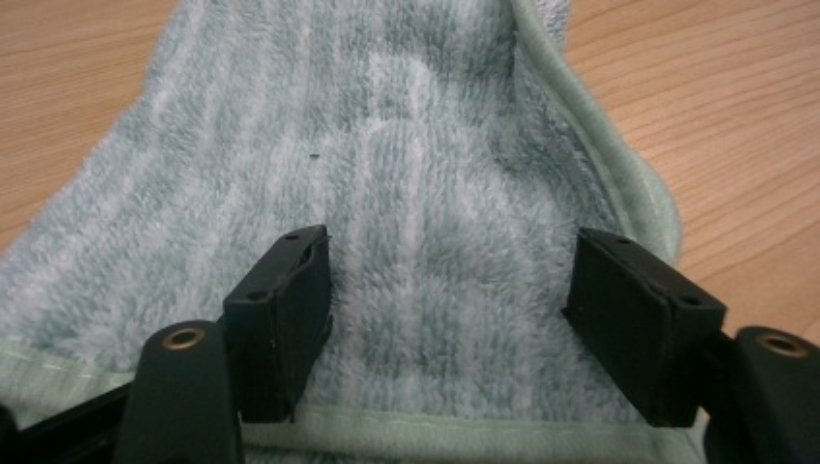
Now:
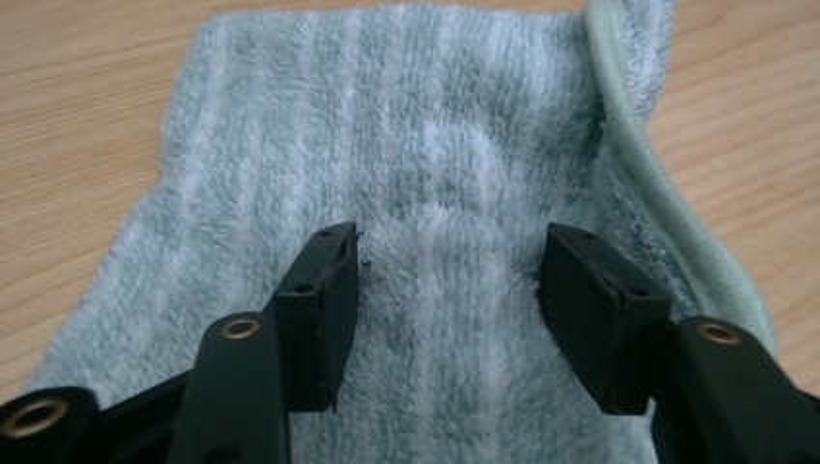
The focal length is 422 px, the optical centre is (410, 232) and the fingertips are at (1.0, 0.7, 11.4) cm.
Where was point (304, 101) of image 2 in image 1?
[268, 41]
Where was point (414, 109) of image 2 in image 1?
[360, 42]
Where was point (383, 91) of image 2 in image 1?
[335, 28]
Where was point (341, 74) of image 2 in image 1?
[298, 16]
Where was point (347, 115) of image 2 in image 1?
[304, 50]
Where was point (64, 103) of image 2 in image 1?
[77, 71]
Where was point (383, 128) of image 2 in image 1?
[335, 58]
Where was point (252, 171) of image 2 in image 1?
[218, 93]
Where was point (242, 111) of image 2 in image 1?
[214, 48]
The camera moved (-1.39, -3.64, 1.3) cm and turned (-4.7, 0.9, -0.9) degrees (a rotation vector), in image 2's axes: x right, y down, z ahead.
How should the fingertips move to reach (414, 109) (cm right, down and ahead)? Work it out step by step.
In image 1: (360, 42)
Lens distortion: small
With the camera's turn undone = (360, 42) rotated by (4.7, -0.9, 0.9) degrees = (354, -3)
Shift in y = -3 - 109 = -112 px
Pixels from centre = -3 - 232 = -235 px
Depth = (focal length × move down - pixels from centre × move ahead) / shift = (422 × (-3.64) - (-235) × 1.3) / (-112) = (-1536.08 - (-305.5)) / (-112) = -1230.58 / (-112) = 11.0 cm
Right of the camera = (x - centre x) × depth / focal length = (414 - 410) × 11.0 / 422 = 0.1 cm
Down from the camera = (y - centre y) × depth / focal length = (109 - 232) × 11.0 / 422 = -3.2 cm
From the fingertips = (right, down, depth) - fingertips = (0.1, -3.2, 11.0) - (1.0, 0.7, 11.4) = (-0.9, -3.9, -0.4) cm
Is that point where the fingertips would close? no
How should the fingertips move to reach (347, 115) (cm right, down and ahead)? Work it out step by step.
In image 1: (304, 50)
Lens distortion: small
With the camera's turn undone = (304, 50) rotated by (4.7, -0.9, 0.9) degrees = (296, 5)
Shift in y = 5 - 115 = -110 px
Pixels from centre = 5 - 232 = -227 px
Depth = (focal length × move down - pixels from centre × move ahead) / shift = (422 × (-3.64) - (-227) × 1.3) / (-110) = (-1536.08 - (-295.1)) / (-110) = -1240.98 / (-110) = 11.3 cm
Right of the camera = (x - centre x) × depth / focal length = (347 - 410) × 11.3 / 422 = -1.7 cm
Down from the camera = (y - centre y) × depth / focal length = (115 - 232) × 11.3 / 422 = -3.1 cm
From the fingertips = (right, down, depth) - fingertips = (-1.7, -3.1, 11.3) - (1.0, 0.7, 11.4) = (-2.7, -3.8, -0.1) cm
Is that point where the fingertips would close? no
